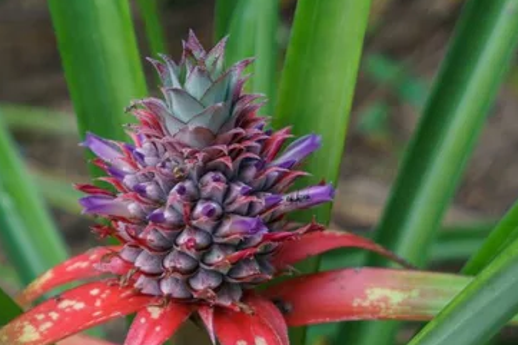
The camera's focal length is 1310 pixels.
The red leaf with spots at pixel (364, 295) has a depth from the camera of 51 centimeters.
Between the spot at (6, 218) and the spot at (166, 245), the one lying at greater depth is the spot at (6, 218).
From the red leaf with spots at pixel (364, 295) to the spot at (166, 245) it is 8 centimeters.
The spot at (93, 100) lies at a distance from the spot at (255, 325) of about 16 centimeters.
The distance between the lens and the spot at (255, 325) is 50 centimeters.
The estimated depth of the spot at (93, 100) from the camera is 60 centimeters.
